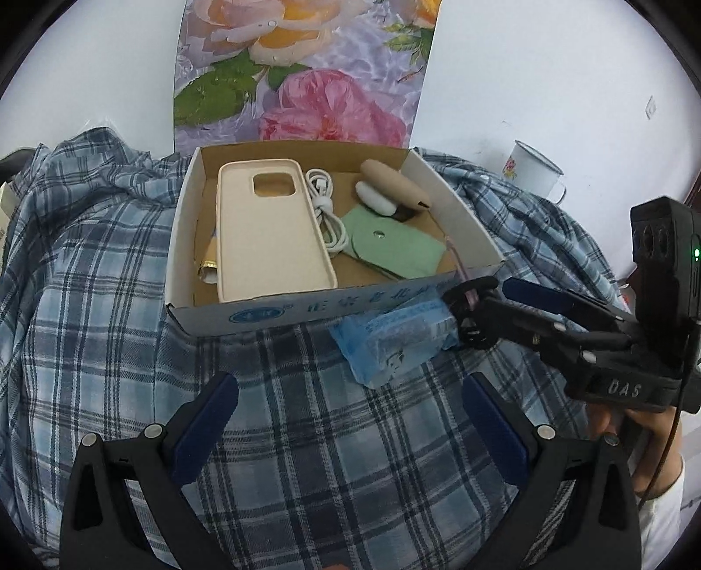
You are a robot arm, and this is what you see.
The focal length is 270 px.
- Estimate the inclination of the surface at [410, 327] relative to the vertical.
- 79°.
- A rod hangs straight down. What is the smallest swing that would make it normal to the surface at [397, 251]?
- 1°.
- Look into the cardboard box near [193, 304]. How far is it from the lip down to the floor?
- 3.8 cm.
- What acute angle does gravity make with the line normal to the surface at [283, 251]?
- 5°.
